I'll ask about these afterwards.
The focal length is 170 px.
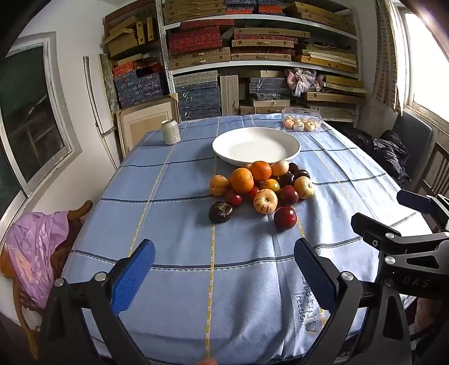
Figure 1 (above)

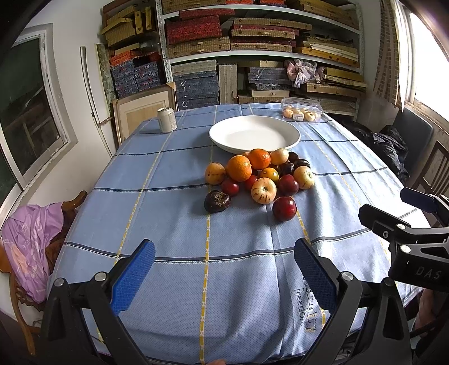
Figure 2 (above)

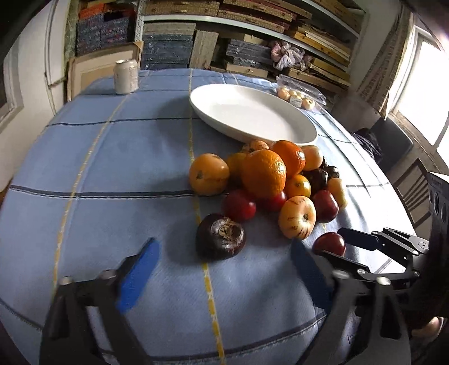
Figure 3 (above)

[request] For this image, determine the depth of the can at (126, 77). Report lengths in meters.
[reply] 0.293 m
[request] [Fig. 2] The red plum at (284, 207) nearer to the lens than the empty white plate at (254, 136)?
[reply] Yes
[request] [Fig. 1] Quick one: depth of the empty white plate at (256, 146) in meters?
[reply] 0.524 m
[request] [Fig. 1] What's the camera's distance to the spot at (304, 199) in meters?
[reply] 0.337 m
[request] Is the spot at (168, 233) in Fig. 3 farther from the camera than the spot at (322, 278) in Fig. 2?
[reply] Yes
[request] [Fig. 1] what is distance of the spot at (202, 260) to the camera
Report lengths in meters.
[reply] 0.258 m
